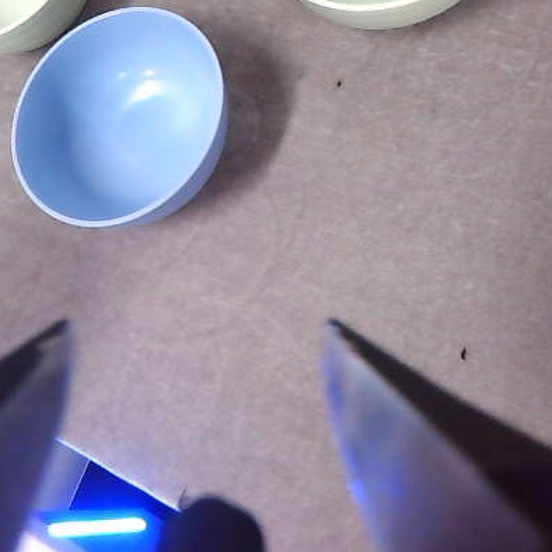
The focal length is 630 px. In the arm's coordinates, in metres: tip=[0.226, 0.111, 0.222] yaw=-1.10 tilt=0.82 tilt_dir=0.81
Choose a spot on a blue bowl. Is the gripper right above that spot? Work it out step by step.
Blue bowl: at (121, 118)
Spot straight below the gripper: (337, 416)
Error right in the image ≈ -0.127 m
Error up in the image ≈ 0.191 m
Image right, in the arm's axes = (cos(yaw), sin(yaw)) = (cos(-1.10), sin(-1.10)) = (0.454, -0.891)
Image up, in the arm's axes = (-sin(yaw), cos(yaw)) = (0.891, 0.454)
Move = error right × image right + error up × image up = -0.127 × (0.454, -0.891) + 0.191 × (0.891, 0.454) = (0.113, 0.200) m
Goal = tip + move = (0.226, 0.111) + (0.113, 0.200) = (0.339, 0.311) m
Distance to move = √(0.113² + 0.200²) = 0.230 m
Lined up (within 0.02 m)? 0.230 ≥ 0.02, so no
